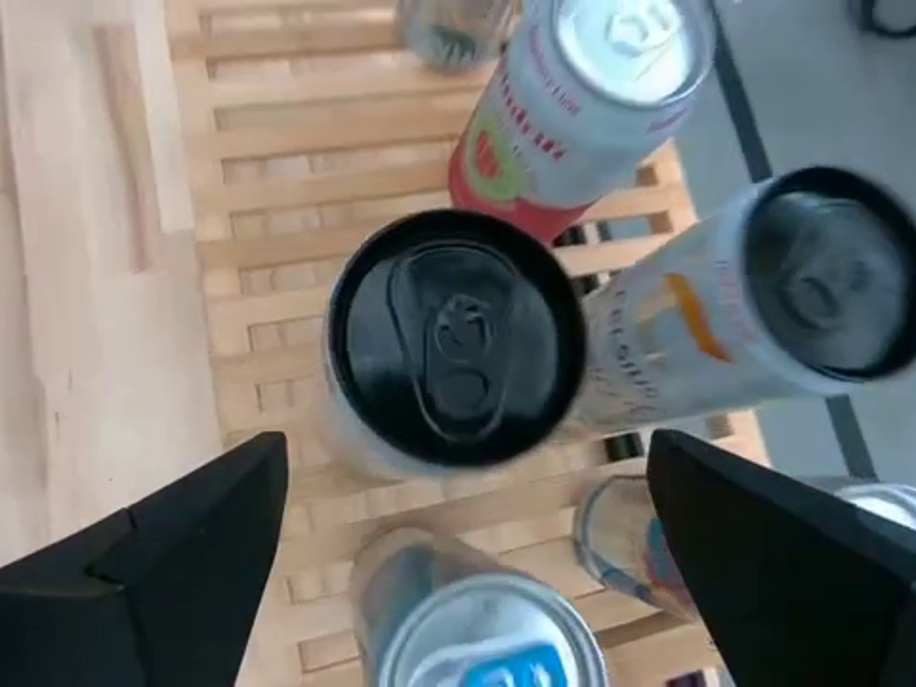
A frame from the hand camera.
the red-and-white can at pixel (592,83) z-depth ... 7 in.
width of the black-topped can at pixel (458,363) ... 2 in.
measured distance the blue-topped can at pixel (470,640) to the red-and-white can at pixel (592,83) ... 6 in.
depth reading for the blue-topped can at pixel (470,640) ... 5 in.
